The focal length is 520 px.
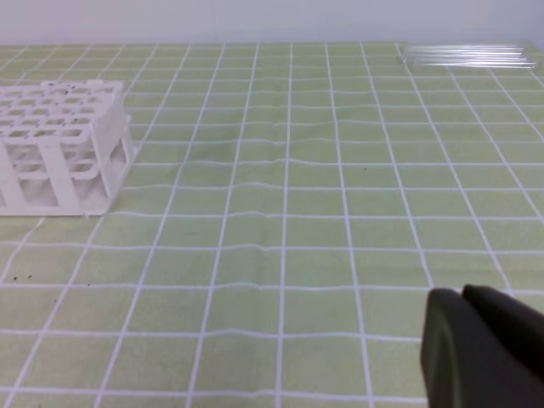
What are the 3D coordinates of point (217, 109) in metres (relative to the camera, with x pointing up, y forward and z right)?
(0.117, 0.557, -0.050)

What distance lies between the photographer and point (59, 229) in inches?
15.35

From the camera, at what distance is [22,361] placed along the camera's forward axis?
29.3cm

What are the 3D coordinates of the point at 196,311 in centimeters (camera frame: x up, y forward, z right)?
(-5.8, 31.9, -4.1)

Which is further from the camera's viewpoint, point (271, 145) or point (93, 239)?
point (271, 145)

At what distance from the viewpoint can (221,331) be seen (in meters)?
0.30

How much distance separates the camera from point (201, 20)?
2.391ft

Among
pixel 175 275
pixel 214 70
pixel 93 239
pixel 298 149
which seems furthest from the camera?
pixel 214 70

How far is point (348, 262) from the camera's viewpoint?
1.153 ft

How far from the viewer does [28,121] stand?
0.40 meters

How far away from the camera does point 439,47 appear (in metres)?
0.70

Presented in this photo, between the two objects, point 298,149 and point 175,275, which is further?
point 298,149

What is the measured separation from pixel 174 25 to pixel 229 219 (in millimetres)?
447

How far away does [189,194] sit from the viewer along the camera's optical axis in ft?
1.39

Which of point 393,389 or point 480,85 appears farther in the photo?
point 480,85

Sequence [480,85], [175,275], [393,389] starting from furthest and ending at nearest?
[480,85] → [175,275] → [393,389]

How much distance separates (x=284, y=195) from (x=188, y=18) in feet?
1.38

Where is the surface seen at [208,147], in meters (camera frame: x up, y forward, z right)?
(0.067, 0.489, -0.052)

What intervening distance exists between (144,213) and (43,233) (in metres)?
0.07

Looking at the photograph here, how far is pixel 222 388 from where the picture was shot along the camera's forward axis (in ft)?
0.90

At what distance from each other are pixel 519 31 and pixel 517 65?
112mm

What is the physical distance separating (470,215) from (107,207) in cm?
27.8

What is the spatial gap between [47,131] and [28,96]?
76 millimetres
